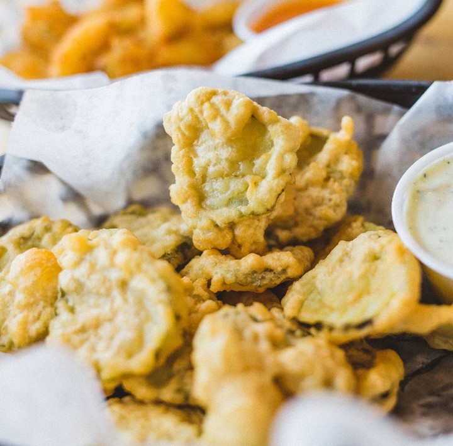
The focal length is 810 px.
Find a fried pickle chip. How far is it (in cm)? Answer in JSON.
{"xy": [229, 167], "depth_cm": 24.3}
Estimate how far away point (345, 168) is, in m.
0.263
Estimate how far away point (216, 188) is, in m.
0.246
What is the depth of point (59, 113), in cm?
28.2
